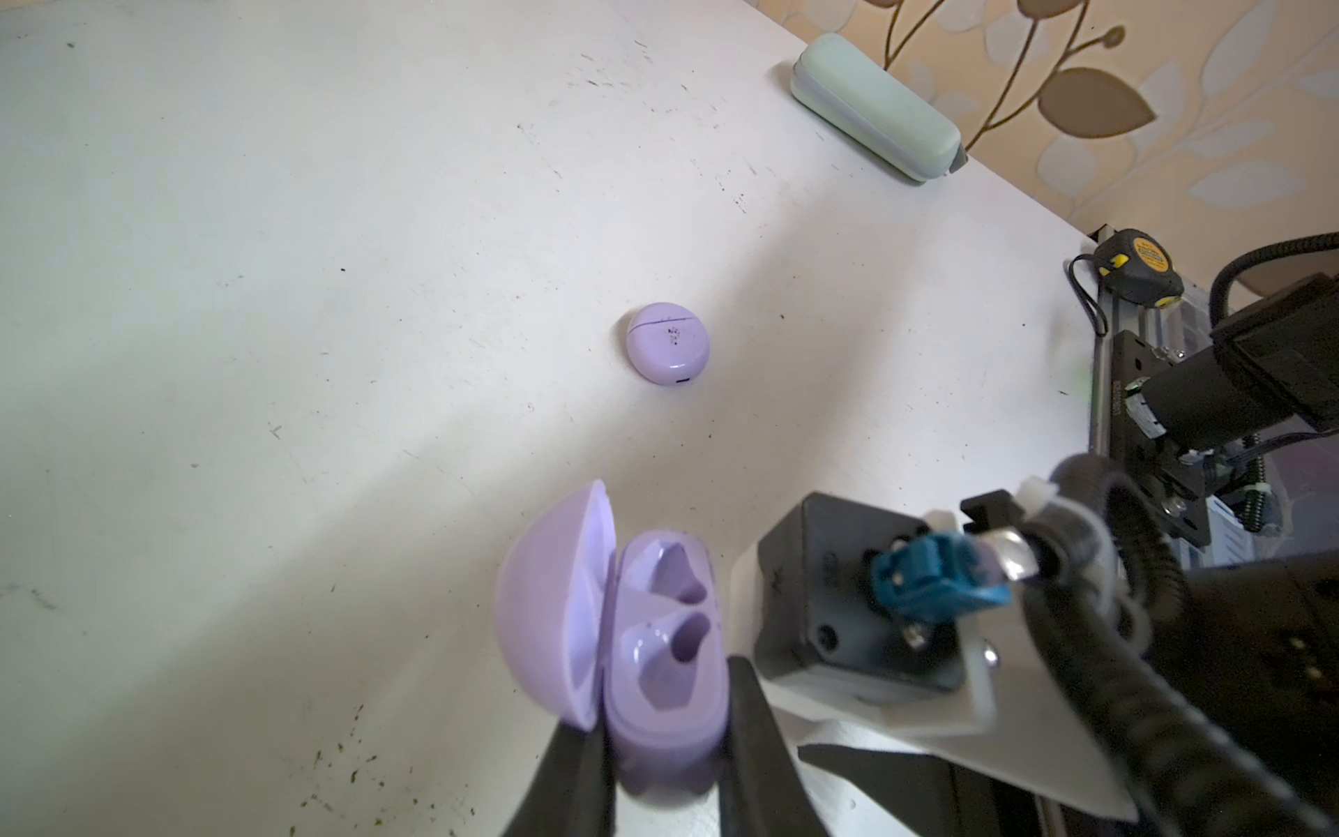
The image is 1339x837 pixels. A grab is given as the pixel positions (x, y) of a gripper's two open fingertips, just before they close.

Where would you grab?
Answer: [[611, 326], [718, 377]]

